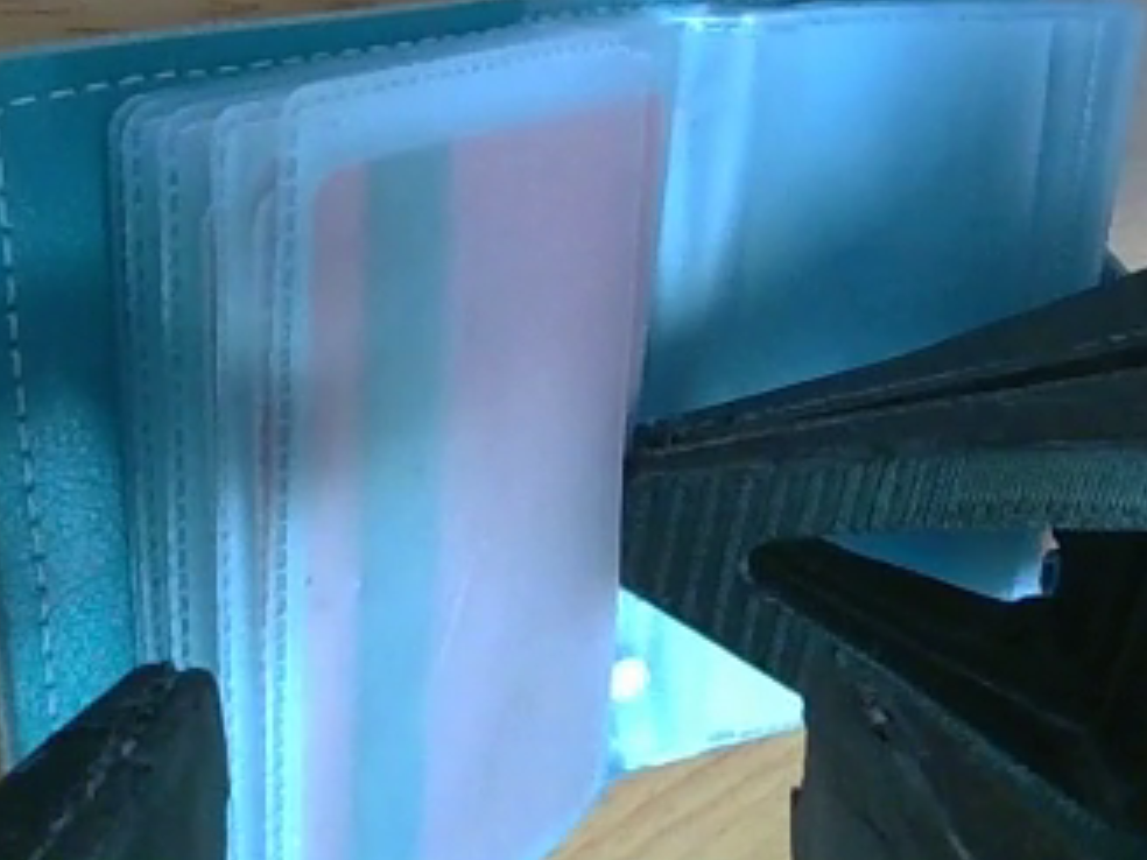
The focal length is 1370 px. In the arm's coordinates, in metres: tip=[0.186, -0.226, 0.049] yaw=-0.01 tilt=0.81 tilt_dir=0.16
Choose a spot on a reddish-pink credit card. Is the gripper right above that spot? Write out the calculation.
Reddish-pink credit card: pixel (484, 368)
Where the gripper would land: (302, 610)
Gap right in the image ~ 0.022 m
Gap up in the image ~ 0.014 m
Image right, in the arm's axes = (cos(yaw), sin(yaw)) = (cos(-0.01), sin(-0.01)) = (1.000, -0.010)
Image up, in the arm's axes = (-sin(yaw), cos(yaw)) = (0.010, 1.000)
Move = gap right * image right + gap up * image up = 0.022 * (1.000, -0.010) + 0.014 * (0.010, 1.000) = (0.022, 0.014) m
Target = tip + move = (0.186, -0.226) + (0.022, 0.014) = (0.208, -0.212) m
Length of the move = sqrt(0.022**2 + 0.014**2) = 0.026 m
Lined up (within 0.02 m)? 0.026 >= 0.02, so no
